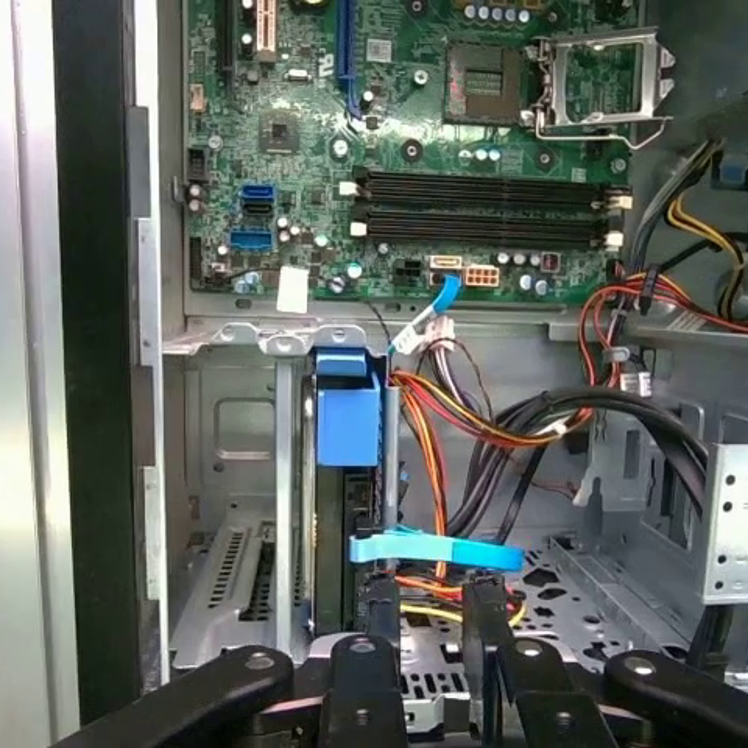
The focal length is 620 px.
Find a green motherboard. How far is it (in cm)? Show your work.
Location: (362, 155)
Edge pixels: (186, 151), (627, 151)
Apparent size = 627 - 186 = 441 px
True size: about 24.5 cm
Depth = focal length * true size / apparent size = 620 * 24.5 / 441 = 34.4 cm
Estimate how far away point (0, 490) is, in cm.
35.4
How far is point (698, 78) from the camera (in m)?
0.302
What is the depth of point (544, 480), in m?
0.389
